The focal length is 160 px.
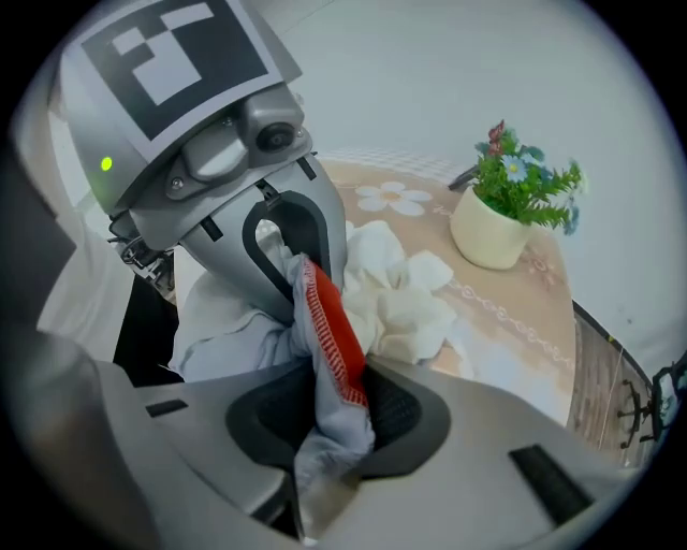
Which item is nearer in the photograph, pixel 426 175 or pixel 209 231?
pixel 209 231

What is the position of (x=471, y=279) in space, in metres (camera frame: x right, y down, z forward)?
(0.162, 0.011, 0.169)

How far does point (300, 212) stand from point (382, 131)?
1.48 meters

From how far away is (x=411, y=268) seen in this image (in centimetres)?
12.8

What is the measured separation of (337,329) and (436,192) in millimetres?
388

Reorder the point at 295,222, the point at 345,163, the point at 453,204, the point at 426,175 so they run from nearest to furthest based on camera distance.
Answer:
the point at 295,222 → the point at 453,204 → the point at 426,175 → the point at 345,163

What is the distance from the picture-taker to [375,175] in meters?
0.42

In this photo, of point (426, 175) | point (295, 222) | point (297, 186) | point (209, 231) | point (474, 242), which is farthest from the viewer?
point (426, 175)

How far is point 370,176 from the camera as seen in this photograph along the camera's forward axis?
0.42m

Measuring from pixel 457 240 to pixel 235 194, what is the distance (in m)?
0.26

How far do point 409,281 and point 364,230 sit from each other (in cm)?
5.6

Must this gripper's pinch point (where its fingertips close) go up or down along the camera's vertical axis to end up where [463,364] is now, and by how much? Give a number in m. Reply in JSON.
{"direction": "down", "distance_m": 0.031}

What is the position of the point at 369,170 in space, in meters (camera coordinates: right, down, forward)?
(0.089, -0.321, 0.461)

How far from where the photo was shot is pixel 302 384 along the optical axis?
0.237 ft

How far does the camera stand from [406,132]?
0.94m

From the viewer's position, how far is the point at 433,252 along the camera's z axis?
0.21 m

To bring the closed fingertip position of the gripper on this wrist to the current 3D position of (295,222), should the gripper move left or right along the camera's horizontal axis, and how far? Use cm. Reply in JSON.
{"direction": "left", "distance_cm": 2.7}

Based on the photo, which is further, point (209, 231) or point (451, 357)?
point (451, 357)

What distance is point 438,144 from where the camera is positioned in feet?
2.82

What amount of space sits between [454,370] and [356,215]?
269mm

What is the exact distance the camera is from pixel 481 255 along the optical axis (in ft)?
0.56

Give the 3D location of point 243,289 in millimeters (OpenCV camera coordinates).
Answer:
(-52, 10, 78)

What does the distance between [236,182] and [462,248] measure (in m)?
0.25

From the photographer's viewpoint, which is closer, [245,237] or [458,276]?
[245,237]

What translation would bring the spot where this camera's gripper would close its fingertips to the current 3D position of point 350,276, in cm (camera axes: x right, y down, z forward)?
(1.4, -4.9, 2.0)

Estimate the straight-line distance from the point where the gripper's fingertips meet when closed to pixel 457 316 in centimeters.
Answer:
13.4

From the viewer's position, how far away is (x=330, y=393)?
2.90 inches
